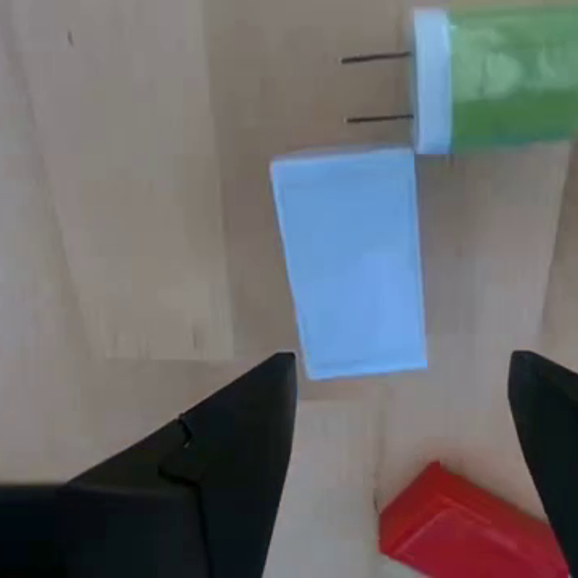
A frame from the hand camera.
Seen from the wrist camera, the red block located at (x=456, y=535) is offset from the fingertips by 0.02 m to the right.
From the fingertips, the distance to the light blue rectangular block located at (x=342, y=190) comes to 0.05 m.
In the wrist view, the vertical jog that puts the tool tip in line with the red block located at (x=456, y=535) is 0.09 m down.
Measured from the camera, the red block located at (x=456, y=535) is 0.18 m away.
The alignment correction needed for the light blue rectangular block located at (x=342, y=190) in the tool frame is 0.01 m to the left and 0.03 m up.
